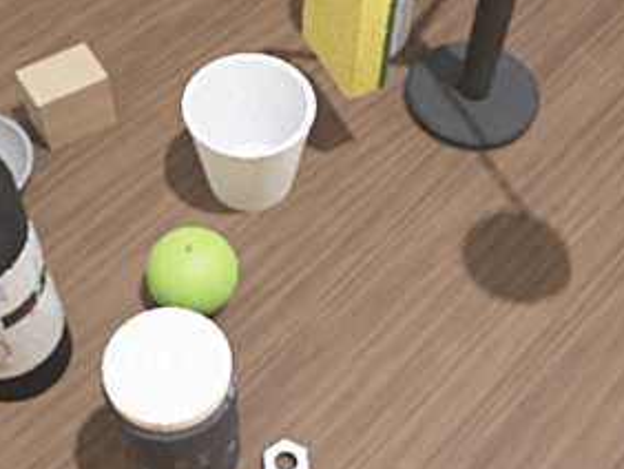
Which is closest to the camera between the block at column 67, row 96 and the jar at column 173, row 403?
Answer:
Depth-wise, of the block at column 67, row 96 and the jar at column 173, row 403, the nearer is the jar.
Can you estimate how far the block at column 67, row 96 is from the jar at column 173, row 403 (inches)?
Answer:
The actual distance between the jar at column 173, row 403 and the block at column 67, row 96 is close to 12.1 inches.
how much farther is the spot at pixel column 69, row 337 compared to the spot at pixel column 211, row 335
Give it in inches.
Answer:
Taking the spot at pixel column 211, row 335 as the reference, the spot at pixel column 69, row 337 is farther away by 5.2 inches.
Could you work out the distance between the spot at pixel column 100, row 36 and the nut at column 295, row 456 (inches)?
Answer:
The distance from the spot at pixel column 100, row 36 to the nut at column 295, row 456 is 15.9 inches.
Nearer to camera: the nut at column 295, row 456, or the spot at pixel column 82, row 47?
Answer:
For the nut at column 295, row 456 versus the spot at pixel column 82, row 47, closer to the camera is the nut at column 295, row 456.
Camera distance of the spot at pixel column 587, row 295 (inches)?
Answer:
The range from the camera to the spot at pixel column 587, row 295 is 29.0 inches.
